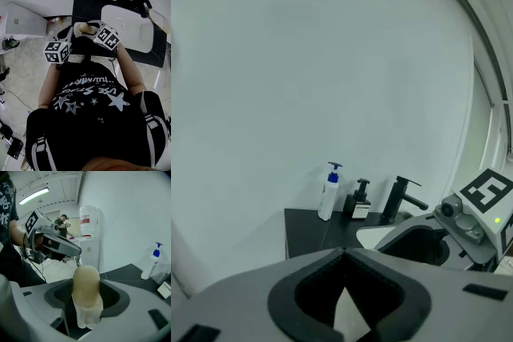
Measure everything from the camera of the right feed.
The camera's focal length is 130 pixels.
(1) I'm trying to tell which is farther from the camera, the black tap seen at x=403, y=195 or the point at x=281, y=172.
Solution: the black tap seen at x=403, y=195
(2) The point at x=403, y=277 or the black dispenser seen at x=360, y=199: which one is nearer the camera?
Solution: the point at x=403, y=277
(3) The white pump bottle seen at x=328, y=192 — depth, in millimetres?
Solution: ~369 millimetres
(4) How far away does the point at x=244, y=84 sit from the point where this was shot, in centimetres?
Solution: ~27.1 centimetres
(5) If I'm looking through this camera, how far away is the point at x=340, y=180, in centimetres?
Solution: ~45.0 centimetres
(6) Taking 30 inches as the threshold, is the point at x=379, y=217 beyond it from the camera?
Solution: no
